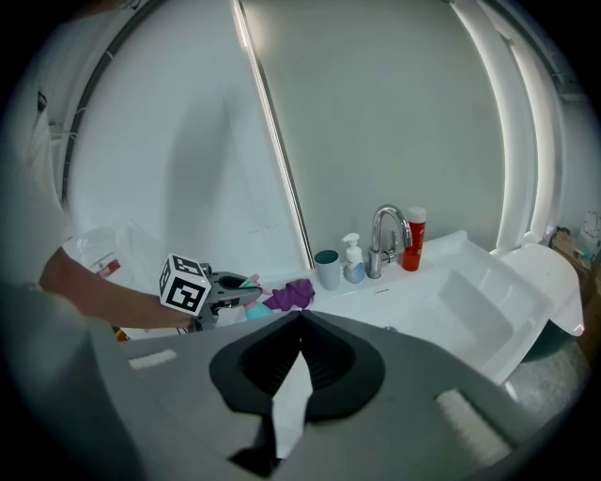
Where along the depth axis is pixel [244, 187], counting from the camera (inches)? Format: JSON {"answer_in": 16.4}
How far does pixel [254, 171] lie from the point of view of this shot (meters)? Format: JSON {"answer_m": 0.395}
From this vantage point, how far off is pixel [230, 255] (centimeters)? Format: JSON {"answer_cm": 52.3}
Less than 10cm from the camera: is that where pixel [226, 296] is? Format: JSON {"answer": false}
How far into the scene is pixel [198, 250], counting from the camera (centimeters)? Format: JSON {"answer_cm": 52.5}
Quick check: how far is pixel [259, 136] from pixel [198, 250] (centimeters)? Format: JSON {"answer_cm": 49.6}
